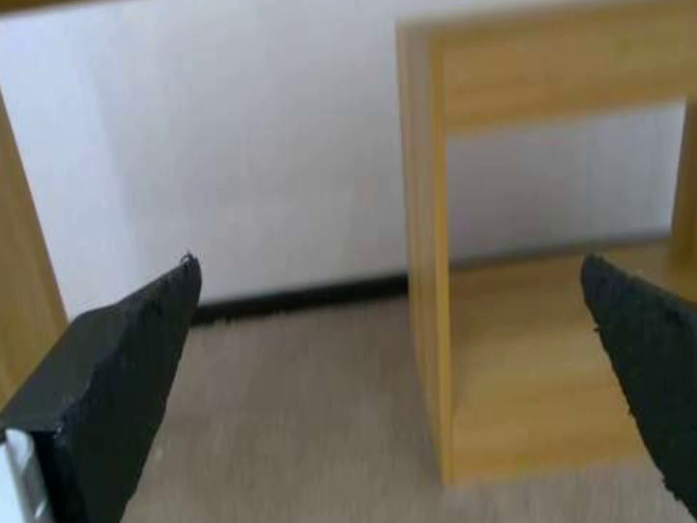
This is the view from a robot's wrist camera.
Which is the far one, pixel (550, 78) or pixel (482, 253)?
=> Out of pixel (550, 78) and pixel (482, 253), the one further from the camera is pixel (482, 253).
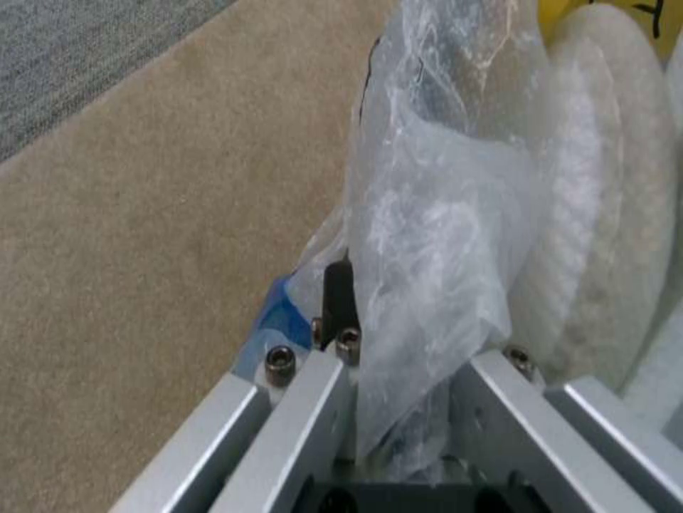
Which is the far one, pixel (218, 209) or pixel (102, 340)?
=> Out of pixel (218, 209) and pixel (102, 340), the one further from the camera is pixel (218, 209).
